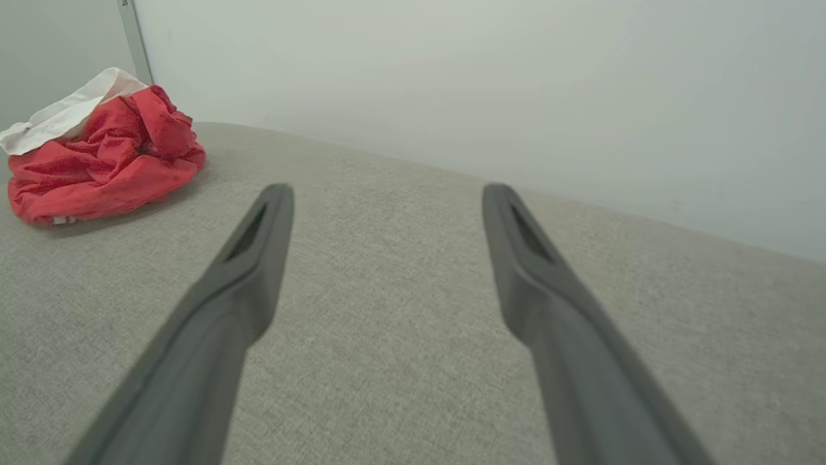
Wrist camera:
Along whichever side is longest, how long is the red garment at (109, 169)?
16.7 centimeters.
